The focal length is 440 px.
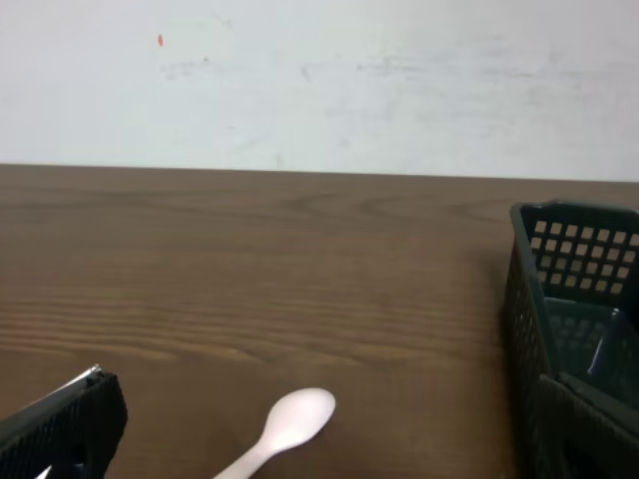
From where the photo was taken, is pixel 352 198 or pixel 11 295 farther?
pixel 352 198

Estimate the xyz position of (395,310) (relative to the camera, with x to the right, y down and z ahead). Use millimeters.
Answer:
(64, 59, 370)

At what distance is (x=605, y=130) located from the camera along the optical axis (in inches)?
23.01

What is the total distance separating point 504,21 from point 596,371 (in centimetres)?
40.5

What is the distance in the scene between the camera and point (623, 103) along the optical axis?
1.855 ft

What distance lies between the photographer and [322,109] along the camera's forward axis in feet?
1.869

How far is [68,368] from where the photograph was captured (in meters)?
0.309

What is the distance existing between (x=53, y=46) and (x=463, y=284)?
542 millimetres

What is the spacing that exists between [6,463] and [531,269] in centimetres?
27.3

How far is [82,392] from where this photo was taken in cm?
8.6

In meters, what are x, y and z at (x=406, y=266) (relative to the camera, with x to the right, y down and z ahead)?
(0.084, 0.026, 0.425)

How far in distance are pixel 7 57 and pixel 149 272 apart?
0.360 meters

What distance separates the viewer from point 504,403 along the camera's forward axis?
29.1 centimetres

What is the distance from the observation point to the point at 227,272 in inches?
16.22

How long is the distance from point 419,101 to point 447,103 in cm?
3.6

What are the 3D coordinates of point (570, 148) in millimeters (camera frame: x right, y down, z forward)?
(345, -125, 599)

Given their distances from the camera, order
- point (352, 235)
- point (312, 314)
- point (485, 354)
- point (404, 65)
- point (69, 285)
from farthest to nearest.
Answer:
point (404, 65)
point (352, 235)
point (69, 285)
point (312, 314)
point (485, 354)

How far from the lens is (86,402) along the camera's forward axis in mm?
87

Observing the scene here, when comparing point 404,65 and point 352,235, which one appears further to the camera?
point 404,65

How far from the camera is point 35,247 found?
1.435 feet

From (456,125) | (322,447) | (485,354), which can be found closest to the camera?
(322,447)

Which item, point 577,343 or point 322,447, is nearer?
point 322,447

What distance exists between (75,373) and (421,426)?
23.7cm
